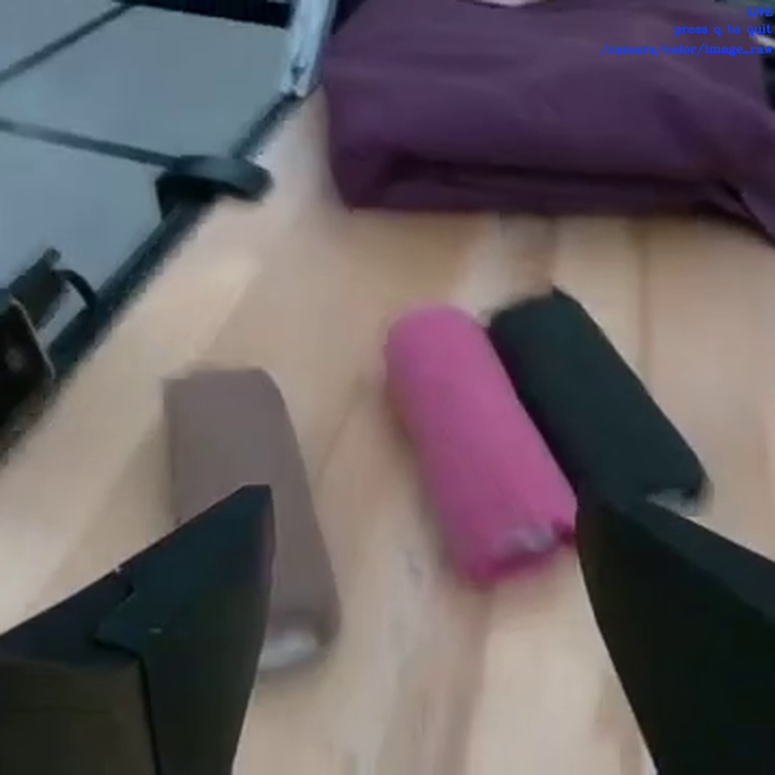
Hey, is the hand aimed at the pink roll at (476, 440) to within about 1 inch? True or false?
False.
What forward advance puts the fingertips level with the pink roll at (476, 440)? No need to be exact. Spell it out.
Four inches.
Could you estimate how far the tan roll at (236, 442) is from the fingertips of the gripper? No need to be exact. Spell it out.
Five inches.
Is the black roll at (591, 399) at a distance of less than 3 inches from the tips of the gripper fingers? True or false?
False.
